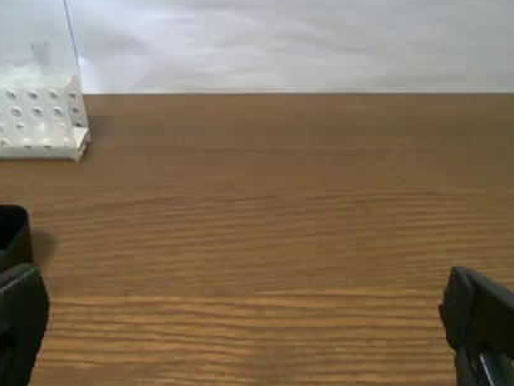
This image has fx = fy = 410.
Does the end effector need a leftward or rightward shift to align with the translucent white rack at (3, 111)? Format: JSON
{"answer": "left"}
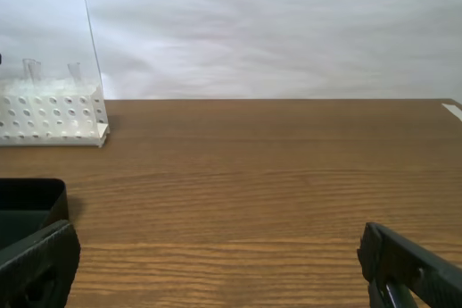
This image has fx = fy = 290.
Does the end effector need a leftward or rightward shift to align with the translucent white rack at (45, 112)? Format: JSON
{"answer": "left"}
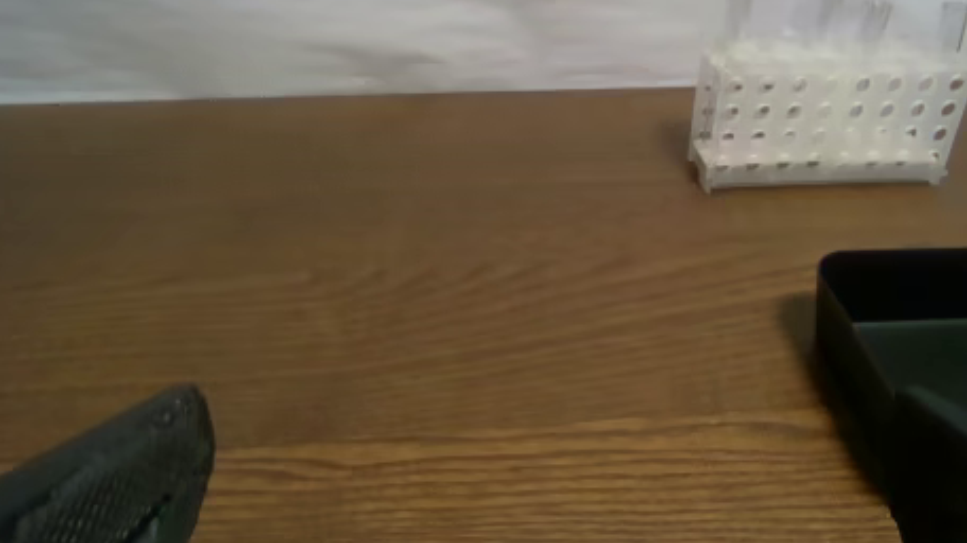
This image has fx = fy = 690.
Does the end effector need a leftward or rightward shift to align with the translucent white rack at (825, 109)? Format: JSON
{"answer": "right"}
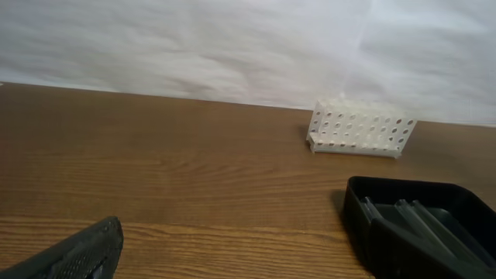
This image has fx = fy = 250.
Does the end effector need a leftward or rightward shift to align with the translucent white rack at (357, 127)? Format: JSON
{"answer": "right"}
